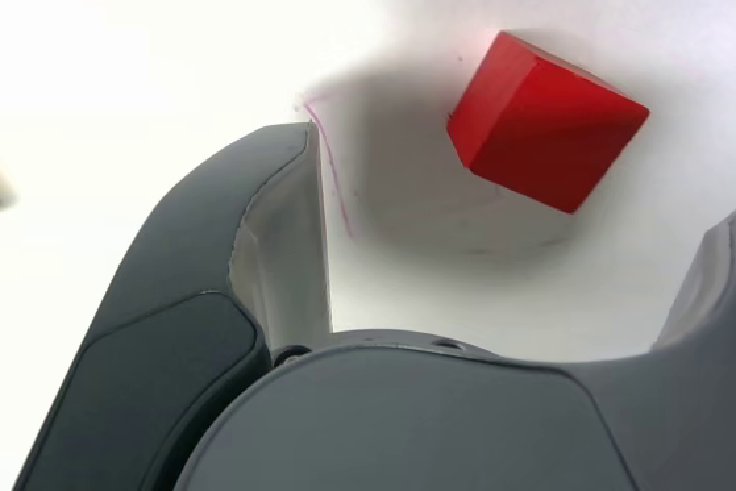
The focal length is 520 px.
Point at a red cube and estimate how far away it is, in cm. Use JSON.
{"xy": [540, 128], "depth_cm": 15.1}
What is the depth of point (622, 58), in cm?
18.1
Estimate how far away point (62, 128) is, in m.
0.20
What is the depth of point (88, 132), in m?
0.20
